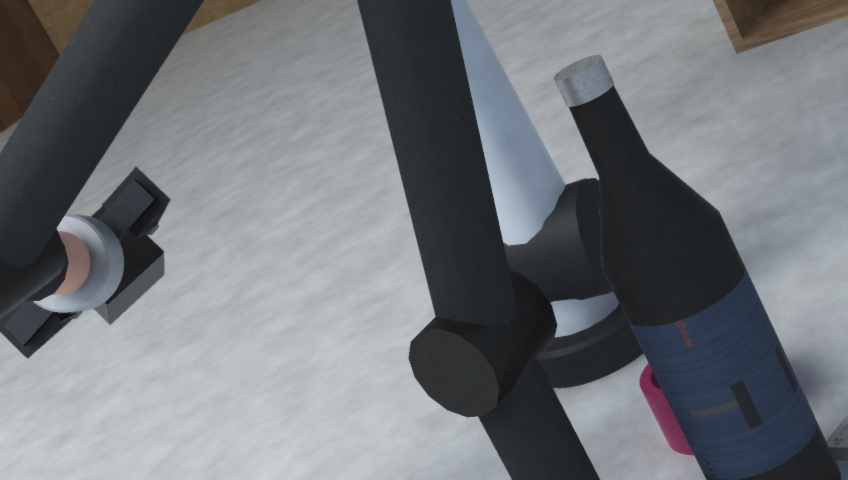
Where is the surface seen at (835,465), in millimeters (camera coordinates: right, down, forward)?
(251, 137, 969)

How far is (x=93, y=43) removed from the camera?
2.655 feet

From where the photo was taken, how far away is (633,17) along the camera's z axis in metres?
2.309

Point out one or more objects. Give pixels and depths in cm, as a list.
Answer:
- bottle [692,303]: 90.5 cm

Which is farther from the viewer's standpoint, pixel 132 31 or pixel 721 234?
pixel 721 234

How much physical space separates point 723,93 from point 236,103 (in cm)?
168.7

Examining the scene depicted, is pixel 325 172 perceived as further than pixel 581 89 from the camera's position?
Yes

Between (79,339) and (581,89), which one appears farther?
(79,339)

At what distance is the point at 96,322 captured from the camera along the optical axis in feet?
7.211

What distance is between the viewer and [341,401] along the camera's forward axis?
1485 mm

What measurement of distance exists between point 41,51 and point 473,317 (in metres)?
4.481

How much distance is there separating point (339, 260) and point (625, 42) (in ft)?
1.852

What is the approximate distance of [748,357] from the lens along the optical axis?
92.0 cm

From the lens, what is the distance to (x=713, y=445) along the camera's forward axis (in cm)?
94.2

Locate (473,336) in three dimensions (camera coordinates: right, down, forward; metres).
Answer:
(0.028, 0.054, 0.885)

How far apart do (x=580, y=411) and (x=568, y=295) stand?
0.094 meters

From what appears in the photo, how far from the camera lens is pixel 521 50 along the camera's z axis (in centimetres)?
246.5

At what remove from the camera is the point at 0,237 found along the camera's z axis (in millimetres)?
858
